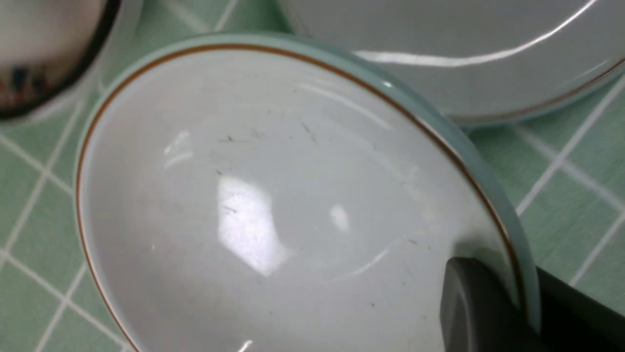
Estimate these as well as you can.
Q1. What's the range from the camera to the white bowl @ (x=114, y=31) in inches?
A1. Roughly 6.3 in.

